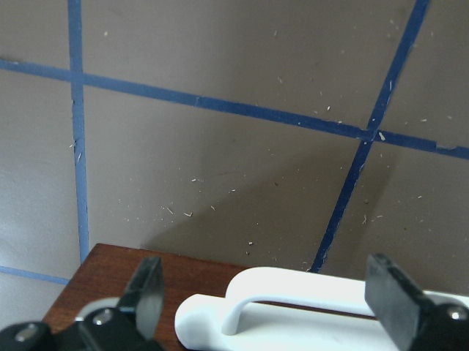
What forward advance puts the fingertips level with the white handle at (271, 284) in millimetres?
14 mm
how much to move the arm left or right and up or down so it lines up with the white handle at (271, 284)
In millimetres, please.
right: 4 mm; down: 22 mm
